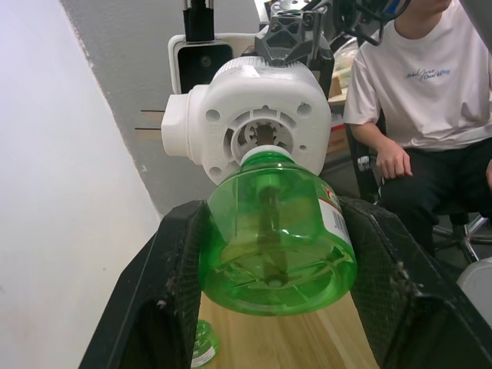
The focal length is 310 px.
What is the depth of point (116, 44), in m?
0.627
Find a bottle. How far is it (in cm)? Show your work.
Pixel: (277, 251)
Endpoints: (207, 230), (346, 230)
Size in pixels = 346 - 207 = 139 px
Real size ≈ 3.7 cm
Depth = focal length · real size / size in pixels = 310 · 3.7 / 139 = 8.3 cm
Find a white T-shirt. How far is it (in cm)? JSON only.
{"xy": [429, 82], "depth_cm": 91.3}
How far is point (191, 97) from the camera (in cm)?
12.3
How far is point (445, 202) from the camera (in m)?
0.945
